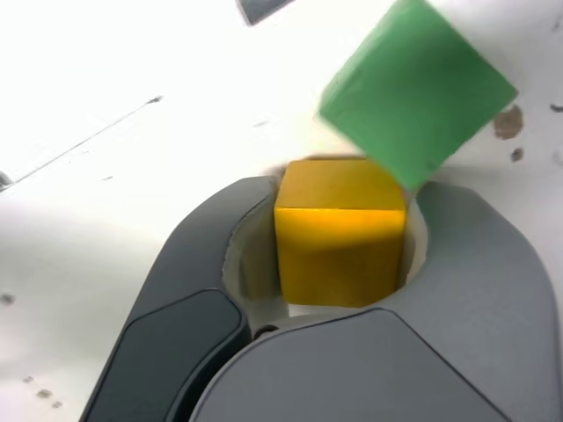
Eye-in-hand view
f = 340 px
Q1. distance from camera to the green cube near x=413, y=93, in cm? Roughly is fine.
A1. Roughly 10 centimeters.

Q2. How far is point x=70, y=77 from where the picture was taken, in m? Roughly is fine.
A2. About 0.15 meters.

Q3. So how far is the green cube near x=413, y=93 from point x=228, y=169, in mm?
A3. Estimated: 92 millimeters.

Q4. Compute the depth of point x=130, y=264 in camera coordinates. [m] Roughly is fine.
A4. 0.21 meters or so.

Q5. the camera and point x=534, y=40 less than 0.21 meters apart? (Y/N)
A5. Y

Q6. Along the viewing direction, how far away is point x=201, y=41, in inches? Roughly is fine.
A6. I'd say 5 inches.

